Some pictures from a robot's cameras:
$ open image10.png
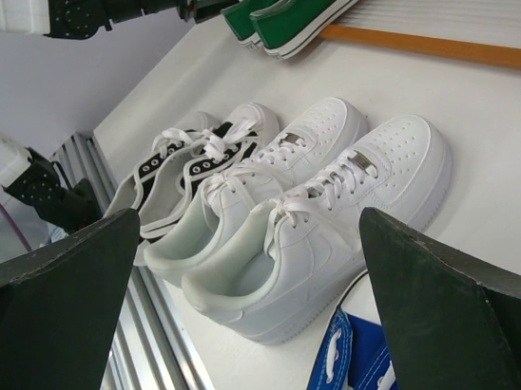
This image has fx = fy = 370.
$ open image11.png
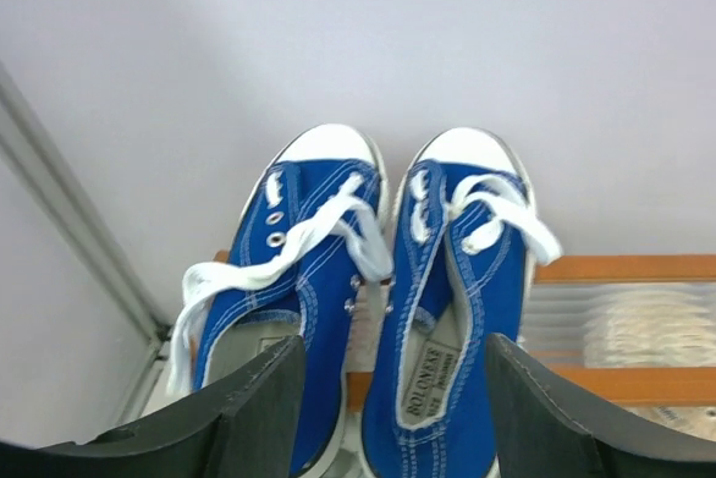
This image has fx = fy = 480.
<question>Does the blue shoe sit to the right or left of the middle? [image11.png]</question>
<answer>Right.</answer>
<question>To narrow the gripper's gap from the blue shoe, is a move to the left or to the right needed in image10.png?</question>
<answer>Right.</answer>
